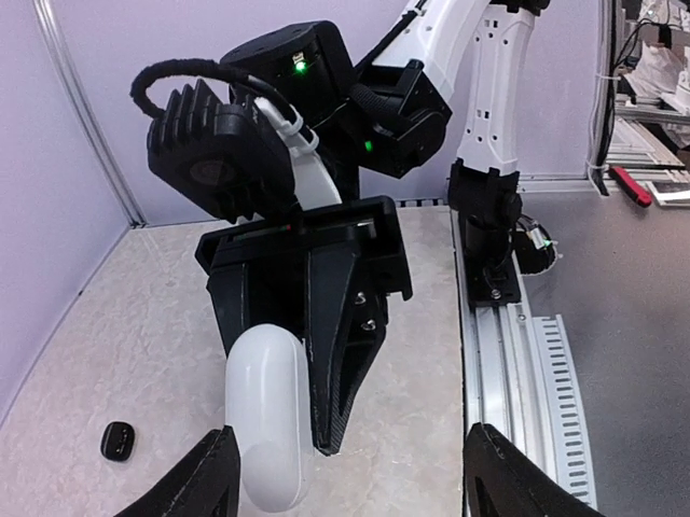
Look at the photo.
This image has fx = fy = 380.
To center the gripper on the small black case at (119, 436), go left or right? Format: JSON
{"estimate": "left"}
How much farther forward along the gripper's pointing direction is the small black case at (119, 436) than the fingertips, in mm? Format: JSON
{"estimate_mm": 180}
